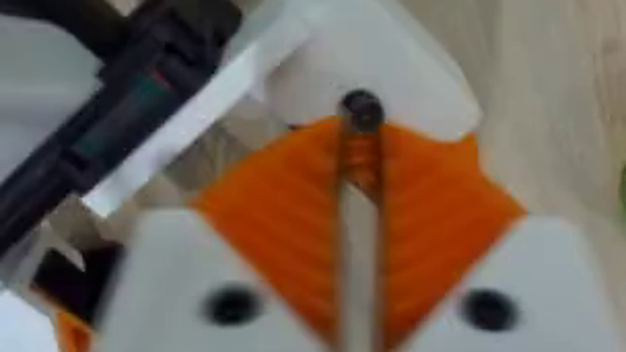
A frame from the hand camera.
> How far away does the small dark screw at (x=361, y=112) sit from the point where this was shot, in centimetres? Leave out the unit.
18.9
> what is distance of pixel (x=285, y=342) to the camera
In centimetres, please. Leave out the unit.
12.5
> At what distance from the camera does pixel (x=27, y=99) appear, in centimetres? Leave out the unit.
15.3
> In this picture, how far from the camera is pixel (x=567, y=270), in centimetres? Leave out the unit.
13.2
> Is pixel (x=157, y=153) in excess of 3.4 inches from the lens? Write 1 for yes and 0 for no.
1
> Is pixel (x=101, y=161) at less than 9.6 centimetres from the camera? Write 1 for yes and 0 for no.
0
